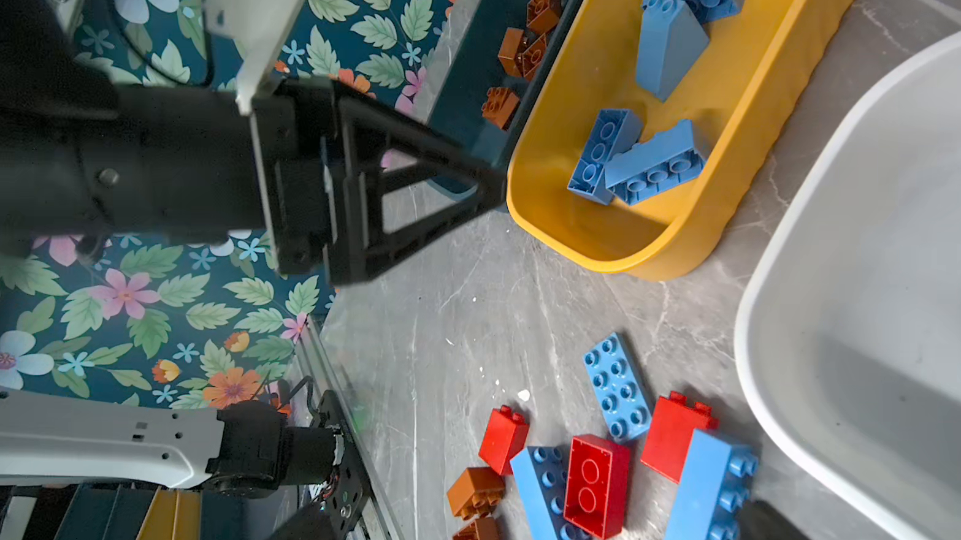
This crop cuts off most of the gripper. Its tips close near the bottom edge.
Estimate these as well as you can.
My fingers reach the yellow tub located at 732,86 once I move 136 millimeters right, 78 millimeters up and 241 millimeters forward.
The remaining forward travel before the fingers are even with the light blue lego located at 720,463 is 81 millimeters.
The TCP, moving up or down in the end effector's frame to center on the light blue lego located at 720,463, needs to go 70 millimeters down.
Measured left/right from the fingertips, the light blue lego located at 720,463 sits 93 millimeters right.
